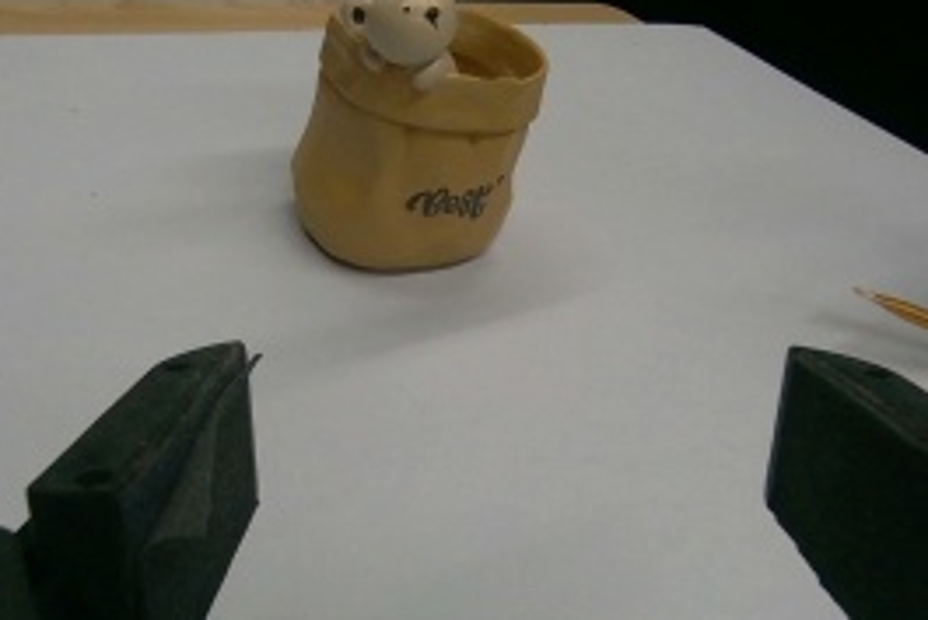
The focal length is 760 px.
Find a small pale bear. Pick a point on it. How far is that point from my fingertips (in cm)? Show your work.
Where the fingertips would meet: pixel (503, 408), depth ≈ 11.4 cm
Small pale bear: pixel (404, 19), depth ≈ 21.7 cm
Forward = object depth - fingertip depth = 21.7 - 11.4 = 10.3 cm
Right of the fingertips ≈ -1.9 cm
Down from the fingertips ≈ -10.5 cm
Total distance = sqrt(forward^2 + right^2 + down^2) = sqrt(10.3^2 + (-1.9)^2 + (-10.5)^2) = 14.8 cm
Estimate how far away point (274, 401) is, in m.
0.23
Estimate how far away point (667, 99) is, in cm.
51.0
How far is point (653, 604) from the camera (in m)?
0.20
